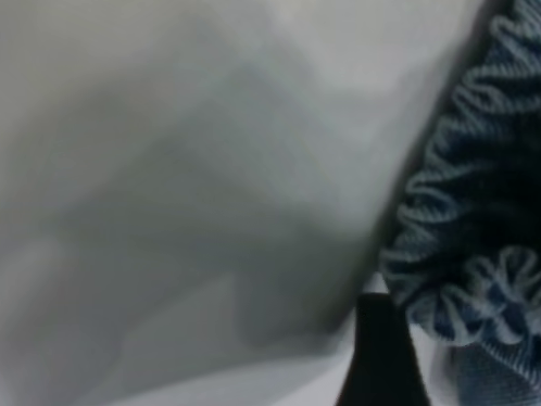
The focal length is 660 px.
Is the spot at (x=151, y=5) farther from the camera than the spot at (x=239, y=211)? True or false?
=> False.
Kindly provide the distance between the spot at (x=239, y=211) and the spot at (x=253, y=43). Answer in m.
=> 0.025m.
In the actual world, the spot at (x=154, y=146) is how far from the spot at (x=1, y=129), in m?
=> 0.017m.
Kindly provide the distance between the spot at (x=151, y=5) and the spot at (x=435, y=195). Answer in m.
=> 0.068m.
